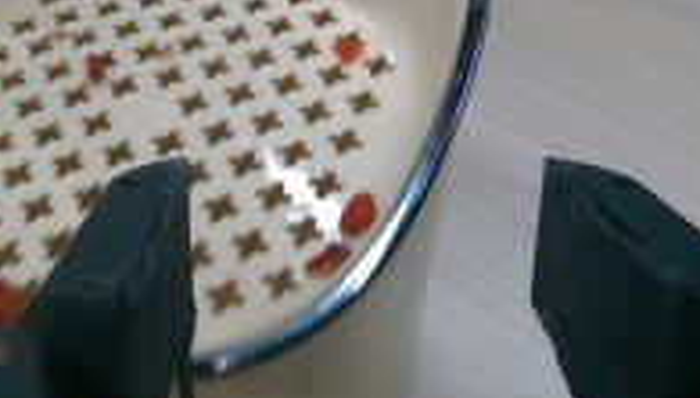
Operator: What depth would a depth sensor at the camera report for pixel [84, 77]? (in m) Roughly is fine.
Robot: 0.18
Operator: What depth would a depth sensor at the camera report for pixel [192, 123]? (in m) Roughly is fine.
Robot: 0.17
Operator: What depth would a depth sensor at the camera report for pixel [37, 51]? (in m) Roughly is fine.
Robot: 0.19
